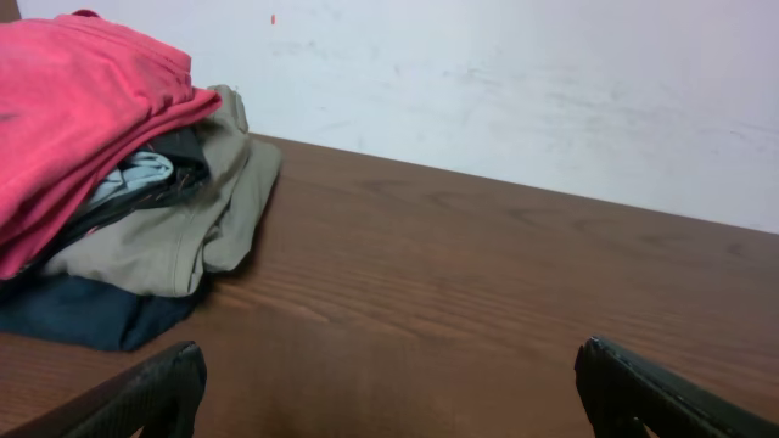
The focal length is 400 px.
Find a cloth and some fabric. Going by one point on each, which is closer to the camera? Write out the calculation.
Cloth: pixel (99, 91), depth ≈ 28.8 cm
Fabric: pixel (66, 309), depth ≈ 25.5 cm
Compare the depths: 25.5 < 28.8
Answer: fabric
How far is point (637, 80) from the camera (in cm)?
52.9
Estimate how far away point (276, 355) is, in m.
0.282
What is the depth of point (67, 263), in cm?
25.3
